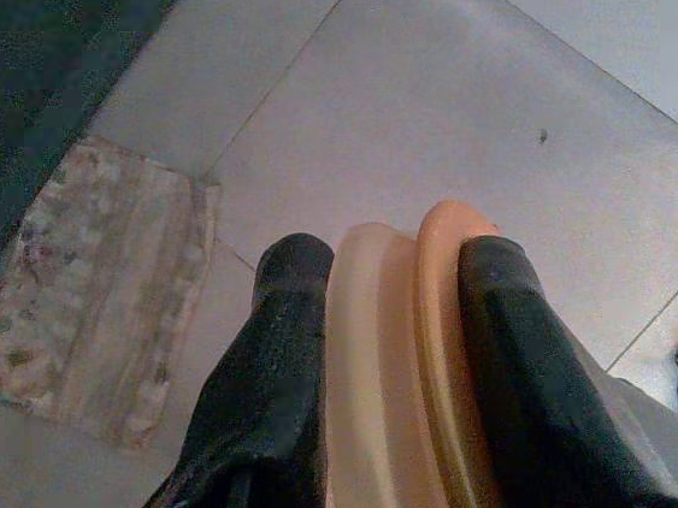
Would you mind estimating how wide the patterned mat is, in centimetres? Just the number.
28.4
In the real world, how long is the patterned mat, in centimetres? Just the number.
40.9
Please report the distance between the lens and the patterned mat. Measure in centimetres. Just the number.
70.3
